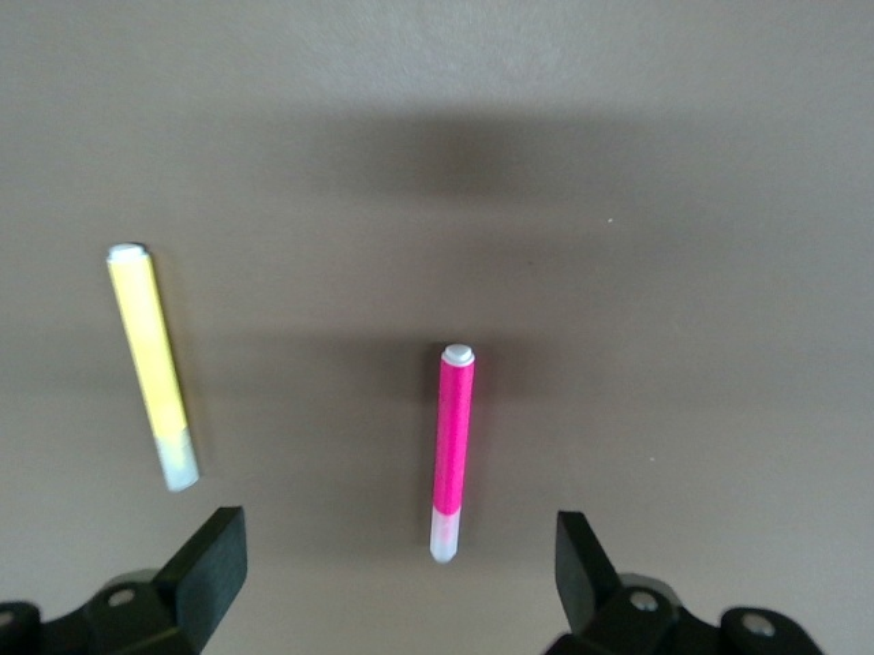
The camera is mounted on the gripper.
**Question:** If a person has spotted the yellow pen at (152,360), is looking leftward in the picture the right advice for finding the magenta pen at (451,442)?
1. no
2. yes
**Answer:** 1

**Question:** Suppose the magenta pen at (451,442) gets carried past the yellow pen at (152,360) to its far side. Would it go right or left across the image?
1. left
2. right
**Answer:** 1

